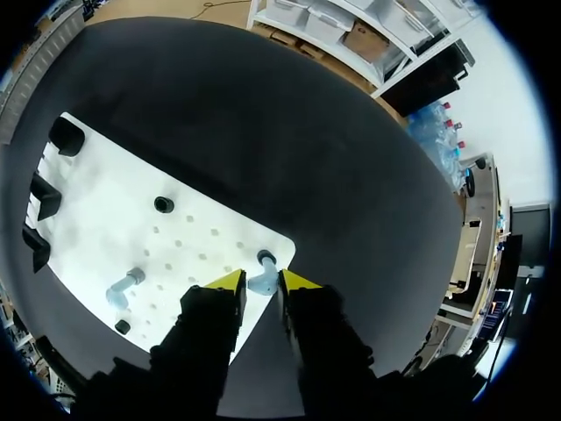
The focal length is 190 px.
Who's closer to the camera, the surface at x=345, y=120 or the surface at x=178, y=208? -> the surface at x=178, y=208
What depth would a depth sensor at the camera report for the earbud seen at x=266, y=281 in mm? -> around 102 mm
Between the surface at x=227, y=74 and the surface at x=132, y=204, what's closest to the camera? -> the surface at x=132, y=204
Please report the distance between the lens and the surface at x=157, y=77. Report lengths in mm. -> around 121 mm
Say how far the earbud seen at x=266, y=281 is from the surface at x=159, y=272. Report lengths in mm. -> around 79 mm
